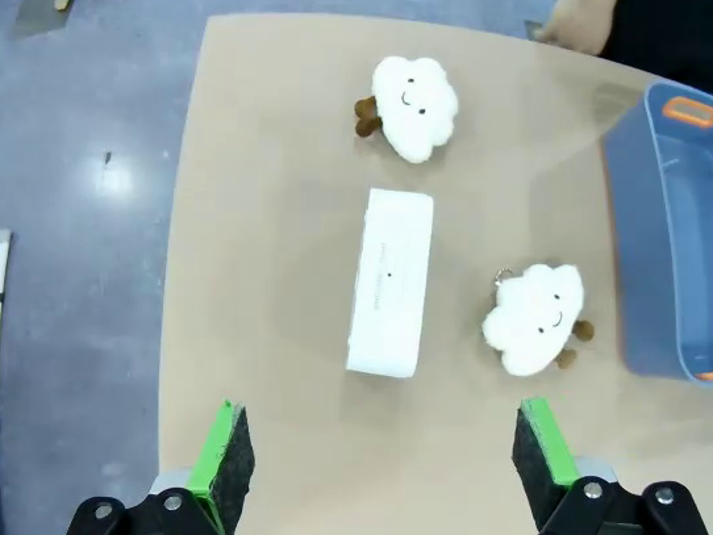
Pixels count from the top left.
Is point (200, 271) further back in the scene than point (45, 350)?
Nope.
Which is closer to where the photo was taken from, point (109, 176) or point (259, 317)?
Point (259, 317).
Point (507, 158) from point (109, 176), distance?
Roughly 114.8 centimeters.
Point (259, 317) to point (200, 271), how far?
Roughly 6.5 centimeters.
Determine whether point (171, 525) is positioned at a distance of less than 19 centimeters from the camera.
Yep.
does point (241, 88) exceed 100 centimeters in distance from the camera
Nope.
